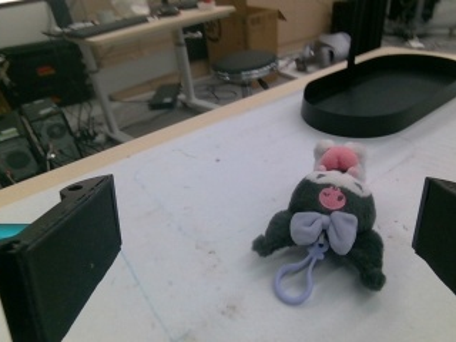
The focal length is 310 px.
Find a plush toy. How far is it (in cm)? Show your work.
Pixel: (324, 224)
Edges: (253, 249), (374, 223)
Span in the image = √((374 - 253)² + (249 - 223)²) = 124 px
Actual span ≈ 9.2 cm
Distance = focal length × actual span / span in the image = 310 × 9.2 / 124 = 23.0 cm
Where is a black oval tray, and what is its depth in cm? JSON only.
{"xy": [369, 99], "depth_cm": 48.6}
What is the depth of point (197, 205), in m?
0.31
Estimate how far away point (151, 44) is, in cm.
205.8
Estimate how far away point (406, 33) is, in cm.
307.2
